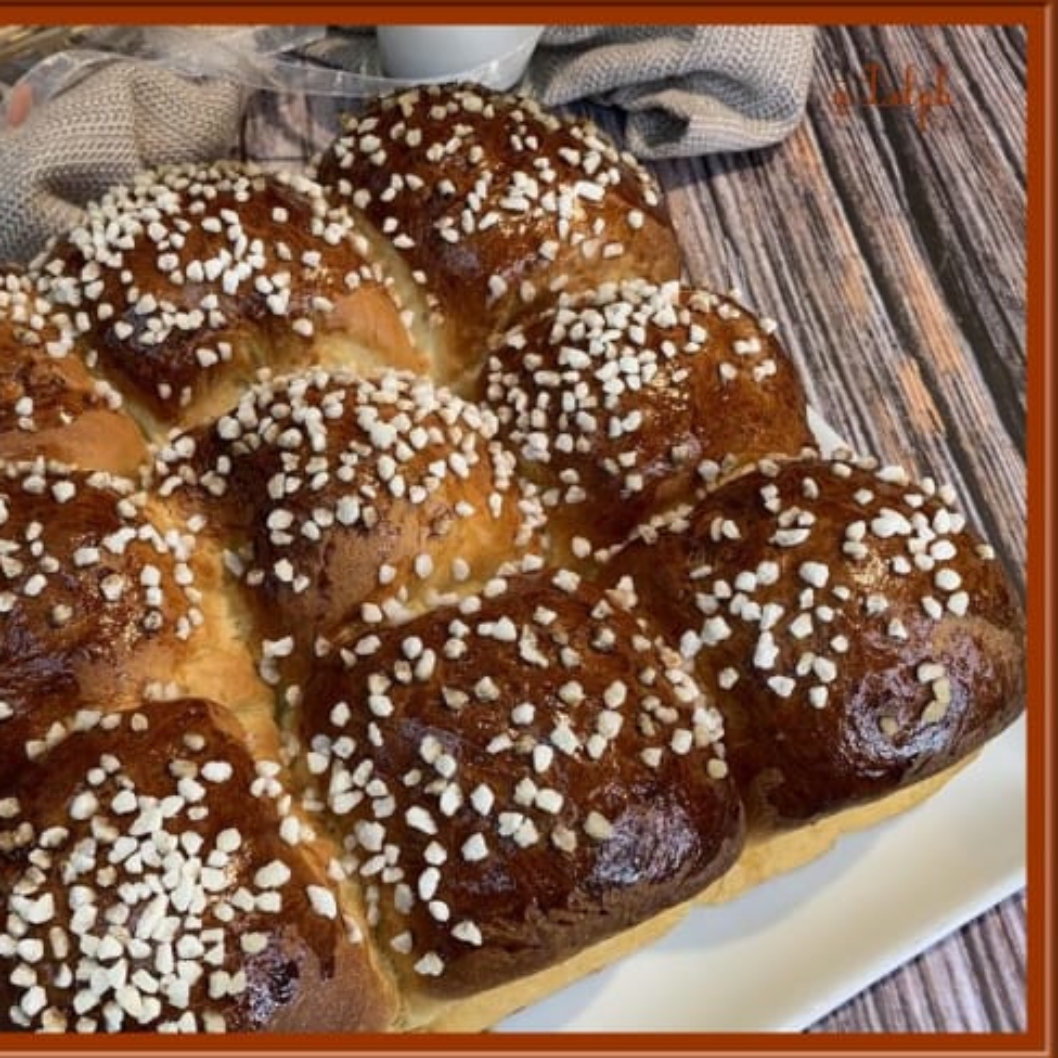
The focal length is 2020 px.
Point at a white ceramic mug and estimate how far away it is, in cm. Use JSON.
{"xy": [458, 53], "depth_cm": 67.4}
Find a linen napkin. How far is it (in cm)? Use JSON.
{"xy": [135, 131], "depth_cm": 64.7}
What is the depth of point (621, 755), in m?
0.463
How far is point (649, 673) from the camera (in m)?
0.476
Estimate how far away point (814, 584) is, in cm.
48.1
